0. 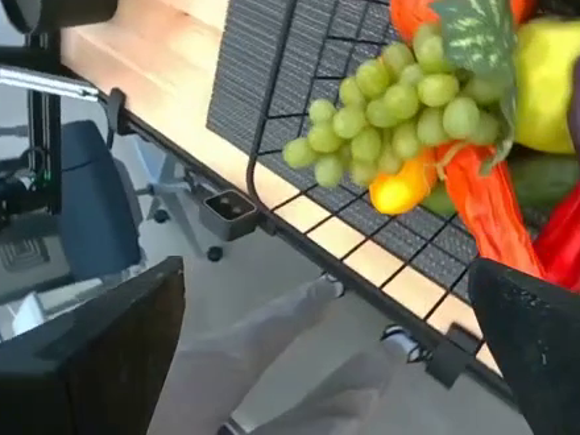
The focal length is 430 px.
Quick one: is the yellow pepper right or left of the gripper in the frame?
Right.
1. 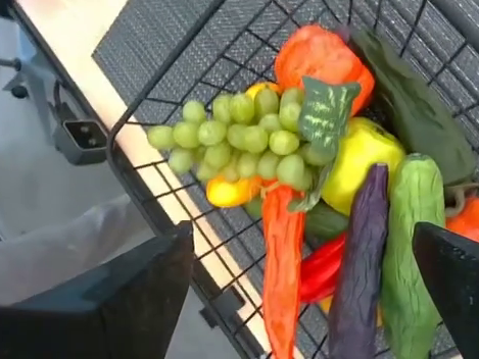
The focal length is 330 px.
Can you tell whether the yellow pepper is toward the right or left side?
Right.
